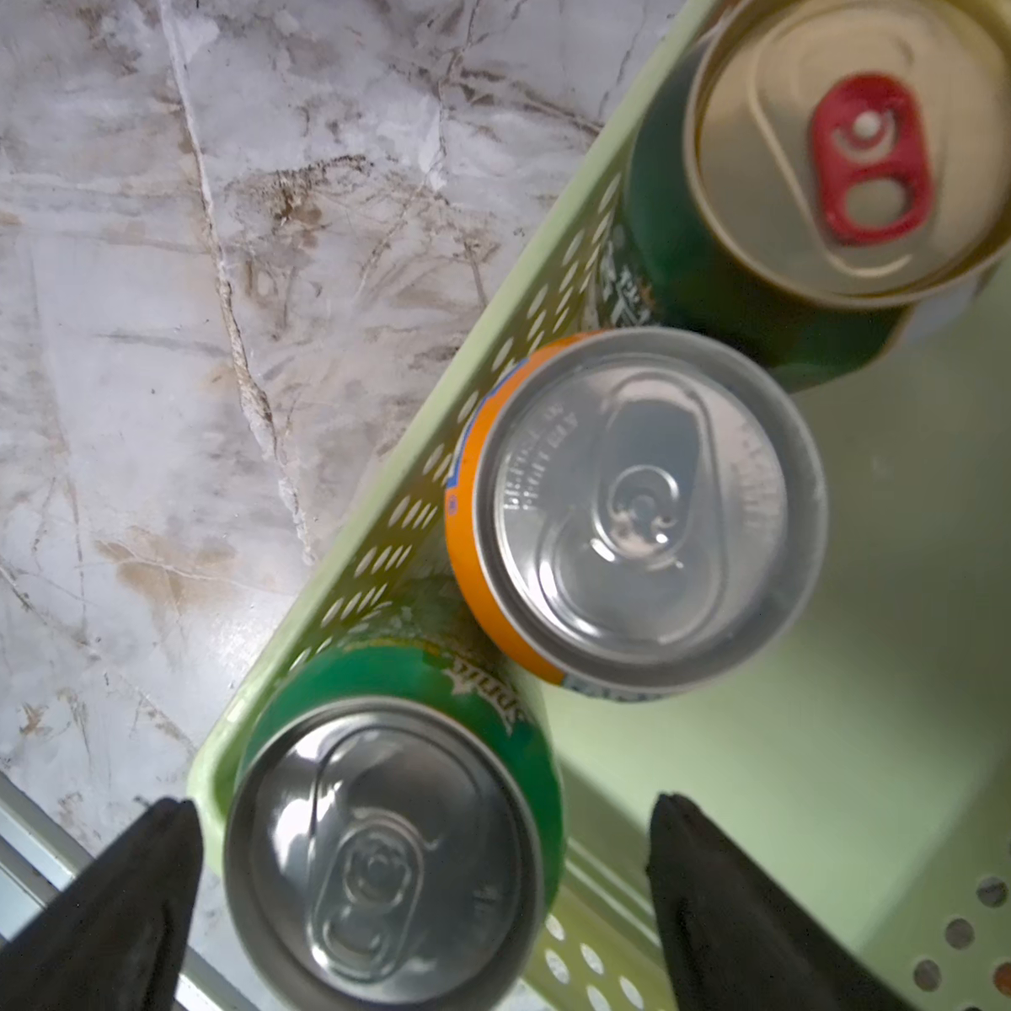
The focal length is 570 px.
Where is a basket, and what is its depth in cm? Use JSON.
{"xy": [972, 760], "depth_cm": 18.4}
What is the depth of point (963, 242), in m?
0.088
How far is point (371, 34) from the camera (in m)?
0.222
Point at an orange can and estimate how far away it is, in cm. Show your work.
Location: (635, 514)
Edges: (460, 590), (806, 428)
Size in pixels = sqrt((806 - 460)^2 + (590 - 428)^2) = 382 px
Physical size: about 5.9 cm
Distance = focal length * physical size / size in pixels = 570 * 5.9 / 382 = 8.8 cm
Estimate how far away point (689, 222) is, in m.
0.094
